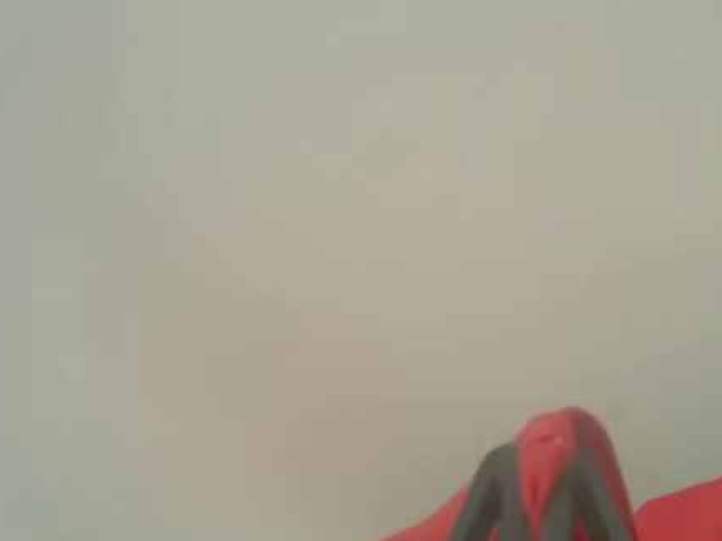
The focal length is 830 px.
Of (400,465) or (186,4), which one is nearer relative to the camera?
(186,4)

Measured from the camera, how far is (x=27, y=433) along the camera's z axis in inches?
21.75

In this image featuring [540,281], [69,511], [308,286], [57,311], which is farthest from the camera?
[69,511]

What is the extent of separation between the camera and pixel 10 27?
45.6 cm

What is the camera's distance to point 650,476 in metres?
0.430

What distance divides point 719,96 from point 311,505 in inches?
12.98

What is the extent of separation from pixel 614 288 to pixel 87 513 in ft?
1.236

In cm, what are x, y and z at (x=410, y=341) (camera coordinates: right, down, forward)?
(2.6, 3.7, 44.7)

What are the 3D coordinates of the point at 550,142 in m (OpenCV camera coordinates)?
(0.087, -0.060, 0.387)

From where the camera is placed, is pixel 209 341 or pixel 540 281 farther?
pixel 209 341

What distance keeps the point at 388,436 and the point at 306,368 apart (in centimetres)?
5.9

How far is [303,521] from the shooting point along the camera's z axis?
0.516 m

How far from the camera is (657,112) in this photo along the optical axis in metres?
0.367

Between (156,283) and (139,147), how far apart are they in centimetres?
7.1

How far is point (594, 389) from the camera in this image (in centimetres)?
42.1

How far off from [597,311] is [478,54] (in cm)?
13.2

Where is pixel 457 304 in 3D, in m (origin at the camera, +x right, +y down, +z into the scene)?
(0.049, 0.017, 0.430)

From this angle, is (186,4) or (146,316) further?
(146,316)

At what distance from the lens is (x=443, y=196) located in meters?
0.413

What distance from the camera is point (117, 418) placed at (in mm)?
527

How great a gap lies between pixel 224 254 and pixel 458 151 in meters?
0.139

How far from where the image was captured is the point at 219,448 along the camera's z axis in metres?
0.513

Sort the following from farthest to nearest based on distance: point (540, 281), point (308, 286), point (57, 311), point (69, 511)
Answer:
point (69, 511), point (57, 311), point (308, 286), point (540, 281)
